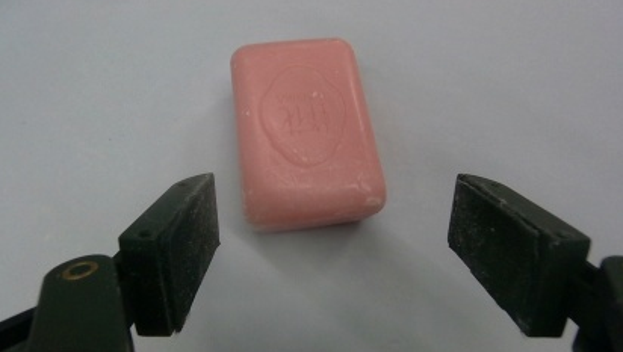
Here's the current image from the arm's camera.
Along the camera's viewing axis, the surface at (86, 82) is 6.2 in out.
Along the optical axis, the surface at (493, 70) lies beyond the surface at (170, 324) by 3.9 in.
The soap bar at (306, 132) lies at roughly 4.7 in from the camera.
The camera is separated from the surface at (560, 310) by 2.7 in.
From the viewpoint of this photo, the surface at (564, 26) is 6.9 in away.
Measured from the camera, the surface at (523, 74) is 6.5 in away.
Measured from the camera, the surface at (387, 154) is 5.8 in away.
